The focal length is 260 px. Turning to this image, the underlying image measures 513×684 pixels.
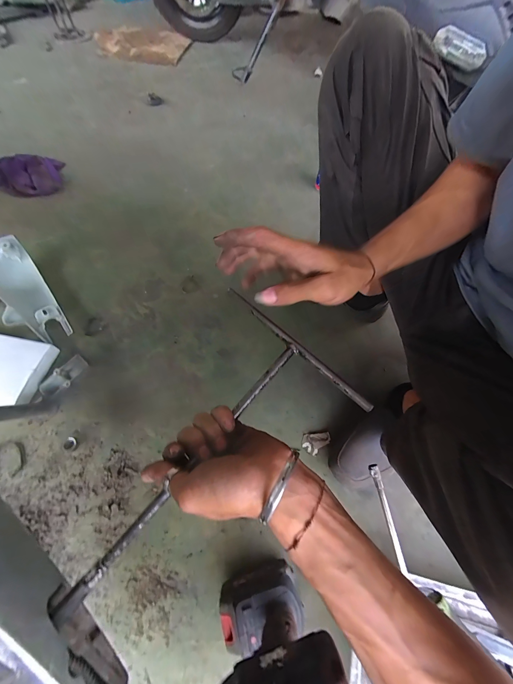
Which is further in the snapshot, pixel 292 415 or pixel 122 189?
pixel 122 189

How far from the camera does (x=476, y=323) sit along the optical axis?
0.340 metres

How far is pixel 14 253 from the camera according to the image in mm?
664

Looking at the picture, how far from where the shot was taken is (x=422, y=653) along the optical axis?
16.0 cm

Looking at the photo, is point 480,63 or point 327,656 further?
point 480,63

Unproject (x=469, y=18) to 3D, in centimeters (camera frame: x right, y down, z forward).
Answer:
(47.5, -72.3, 58.2)

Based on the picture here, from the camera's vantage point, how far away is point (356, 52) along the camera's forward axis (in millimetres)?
310

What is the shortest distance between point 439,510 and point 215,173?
1.072 meters

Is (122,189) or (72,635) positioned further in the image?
(122,189)

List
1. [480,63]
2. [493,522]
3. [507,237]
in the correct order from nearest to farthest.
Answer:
[493,522] → [507,237] → [480,63]

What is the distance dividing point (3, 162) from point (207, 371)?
971 mm

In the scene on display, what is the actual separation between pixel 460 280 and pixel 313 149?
0.810 meters

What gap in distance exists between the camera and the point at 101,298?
64.8cm

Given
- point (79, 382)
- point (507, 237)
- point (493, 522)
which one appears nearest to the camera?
point (493, 522)

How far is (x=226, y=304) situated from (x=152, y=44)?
157.8 cm

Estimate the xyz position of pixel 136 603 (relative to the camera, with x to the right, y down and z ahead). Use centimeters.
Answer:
(-18.5, 40.5, 40.4)

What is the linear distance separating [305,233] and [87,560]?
90.5 centimetres

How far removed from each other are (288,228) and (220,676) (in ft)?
3.130

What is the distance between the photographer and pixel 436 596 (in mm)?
381

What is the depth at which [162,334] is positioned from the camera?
0.606m

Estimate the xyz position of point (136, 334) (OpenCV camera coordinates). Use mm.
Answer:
(-276, -18, 601)

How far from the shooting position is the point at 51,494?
18.38 inches

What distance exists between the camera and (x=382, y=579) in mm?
179
